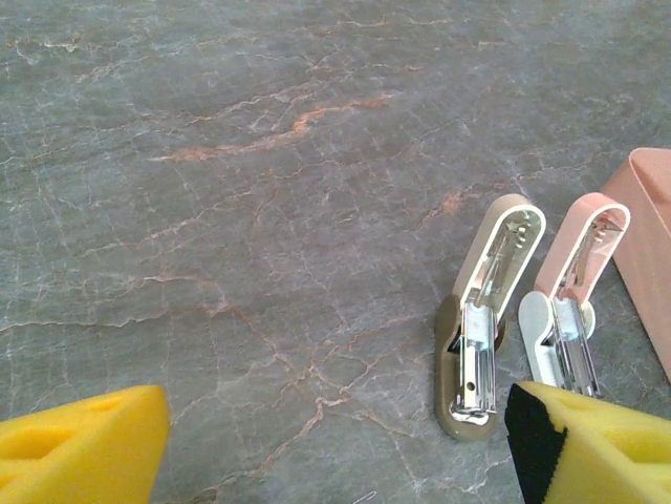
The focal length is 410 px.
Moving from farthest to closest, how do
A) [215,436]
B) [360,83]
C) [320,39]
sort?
[320,39] > [360,83] > [215,436]

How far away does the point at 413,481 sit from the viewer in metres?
0.177

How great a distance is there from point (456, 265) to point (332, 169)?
0.317 feet

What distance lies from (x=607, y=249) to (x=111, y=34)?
342mm

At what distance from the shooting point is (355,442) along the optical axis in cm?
18.1

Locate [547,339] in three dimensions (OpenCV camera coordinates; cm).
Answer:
(11.4, 4.5, 21.4)

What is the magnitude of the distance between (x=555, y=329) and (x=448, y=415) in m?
0.073

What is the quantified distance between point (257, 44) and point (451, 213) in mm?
198

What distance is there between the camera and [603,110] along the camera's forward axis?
14.24 inches

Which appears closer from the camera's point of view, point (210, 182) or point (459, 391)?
point (459, 391)

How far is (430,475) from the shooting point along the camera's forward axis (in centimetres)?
18.0

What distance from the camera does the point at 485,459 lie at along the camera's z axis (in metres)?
0.187

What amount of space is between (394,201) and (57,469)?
0.224 m

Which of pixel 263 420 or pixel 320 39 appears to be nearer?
pixel 263 420

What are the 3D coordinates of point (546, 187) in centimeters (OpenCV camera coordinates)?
(15.5, -4.7, 29.4)

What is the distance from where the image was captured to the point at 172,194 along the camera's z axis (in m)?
0.230

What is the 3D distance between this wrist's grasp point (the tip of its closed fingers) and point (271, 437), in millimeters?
97

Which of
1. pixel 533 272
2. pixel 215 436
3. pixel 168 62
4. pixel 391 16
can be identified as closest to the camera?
pixel 215 436

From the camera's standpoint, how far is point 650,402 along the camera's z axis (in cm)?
21.9

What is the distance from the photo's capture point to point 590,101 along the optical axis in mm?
366

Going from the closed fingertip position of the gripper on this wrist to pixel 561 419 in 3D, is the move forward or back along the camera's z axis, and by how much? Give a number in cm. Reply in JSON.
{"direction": "back", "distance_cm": 2.2}

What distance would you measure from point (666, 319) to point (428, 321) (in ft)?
0.447

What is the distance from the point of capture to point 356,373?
0.197 m

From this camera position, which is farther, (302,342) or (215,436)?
(302,342)

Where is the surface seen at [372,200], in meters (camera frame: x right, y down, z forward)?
(0.026, -0.033, 0.256)

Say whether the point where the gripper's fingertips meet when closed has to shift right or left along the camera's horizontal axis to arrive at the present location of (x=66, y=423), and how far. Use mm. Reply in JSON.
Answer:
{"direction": "left", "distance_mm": 49}

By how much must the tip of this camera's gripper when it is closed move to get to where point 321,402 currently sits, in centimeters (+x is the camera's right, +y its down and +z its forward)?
(-0.5, 3.3, 9.3)
